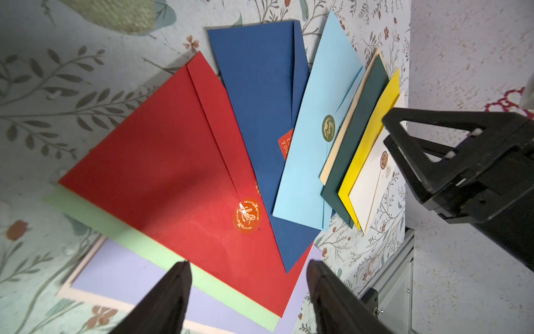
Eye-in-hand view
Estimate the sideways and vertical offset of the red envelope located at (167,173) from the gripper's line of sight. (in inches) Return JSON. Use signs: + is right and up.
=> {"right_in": -2.3, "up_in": 1.1}
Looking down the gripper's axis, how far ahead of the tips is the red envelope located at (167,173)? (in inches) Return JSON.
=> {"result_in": 1.8}
